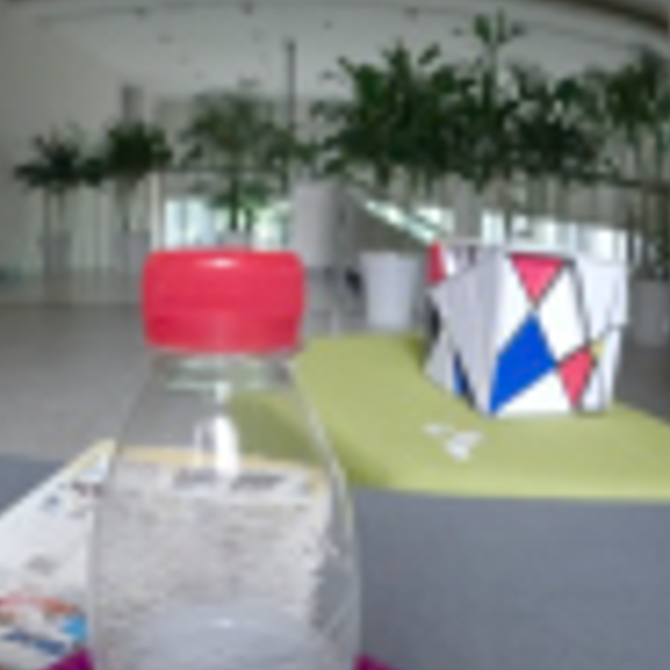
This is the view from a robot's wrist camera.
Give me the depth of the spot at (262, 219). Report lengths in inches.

231.5 inches

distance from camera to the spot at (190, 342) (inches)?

4.5 inches

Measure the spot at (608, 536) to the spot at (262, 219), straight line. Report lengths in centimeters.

560.6 centimeters

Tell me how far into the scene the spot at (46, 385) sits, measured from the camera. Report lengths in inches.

86.4 inches

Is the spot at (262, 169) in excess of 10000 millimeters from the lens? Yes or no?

no

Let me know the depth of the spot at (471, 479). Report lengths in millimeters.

600 millimeters

